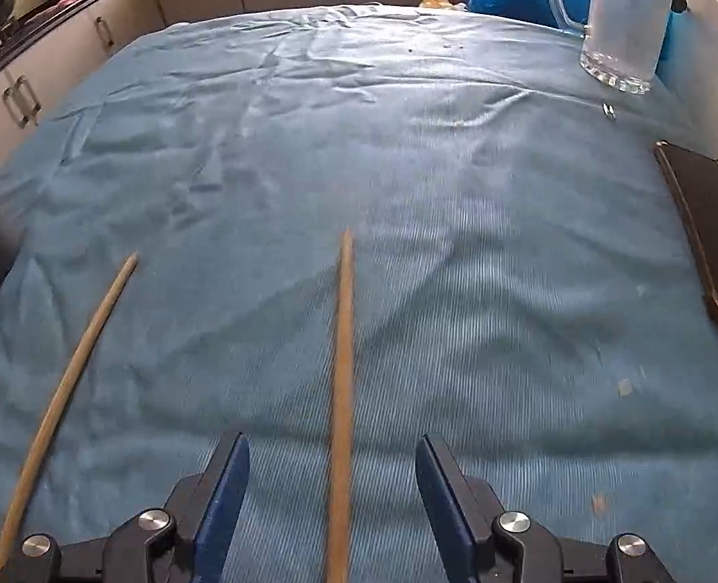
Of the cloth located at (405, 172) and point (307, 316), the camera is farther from the cloth located at (405, 172).
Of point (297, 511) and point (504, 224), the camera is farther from point (504, 224).
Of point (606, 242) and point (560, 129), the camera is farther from point (560, 129).
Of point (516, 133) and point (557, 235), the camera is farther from point (516, 133).
